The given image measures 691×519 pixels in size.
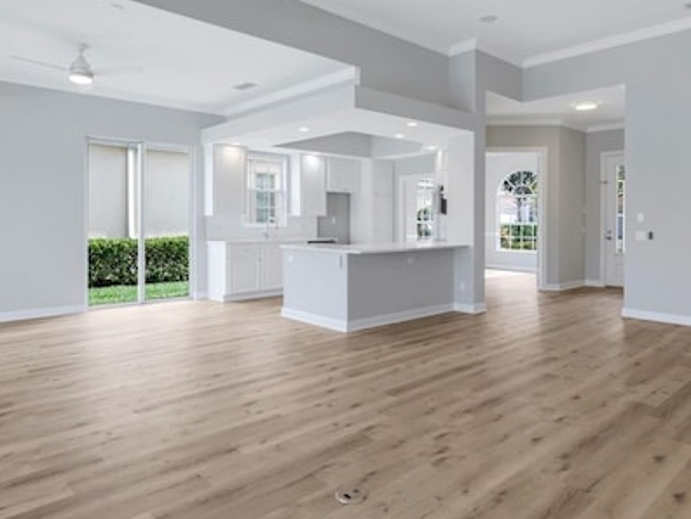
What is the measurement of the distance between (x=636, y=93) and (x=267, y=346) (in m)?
4.97

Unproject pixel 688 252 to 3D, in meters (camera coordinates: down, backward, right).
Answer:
(-0.09, -5.39, 3.72)

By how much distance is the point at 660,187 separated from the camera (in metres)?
5.54

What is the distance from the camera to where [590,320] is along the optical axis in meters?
5.84

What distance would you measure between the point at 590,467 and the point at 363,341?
265 cm

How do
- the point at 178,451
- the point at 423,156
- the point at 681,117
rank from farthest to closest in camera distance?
1. the point at 423,156
2. the point at 681,117
3. the point at 178,451

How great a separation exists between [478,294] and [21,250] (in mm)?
5589

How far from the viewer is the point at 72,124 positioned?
633 centimetres

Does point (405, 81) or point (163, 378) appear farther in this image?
point (405, 81)

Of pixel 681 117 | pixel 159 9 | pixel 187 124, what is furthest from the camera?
pixel 187 124

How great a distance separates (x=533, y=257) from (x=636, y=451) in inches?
353

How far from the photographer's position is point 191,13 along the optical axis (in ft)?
12.7

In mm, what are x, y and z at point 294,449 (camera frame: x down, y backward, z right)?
(973, -2669, -265)

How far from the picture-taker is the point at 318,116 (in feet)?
17.7

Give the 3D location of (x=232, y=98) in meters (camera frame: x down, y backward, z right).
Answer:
(-2.27, -6.88, -1.58)

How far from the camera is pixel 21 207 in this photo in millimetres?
6022

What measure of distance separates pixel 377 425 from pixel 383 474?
551 millimetres

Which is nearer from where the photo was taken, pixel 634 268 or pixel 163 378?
pixel 163 378

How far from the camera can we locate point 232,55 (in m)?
4.84

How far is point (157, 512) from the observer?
83.7 inches

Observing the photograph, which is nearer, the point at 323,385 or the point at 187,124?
the point at 323,385

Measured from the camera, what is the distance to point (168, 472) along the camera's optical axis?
245 centimetres

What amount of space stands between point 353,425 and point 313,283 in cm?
291
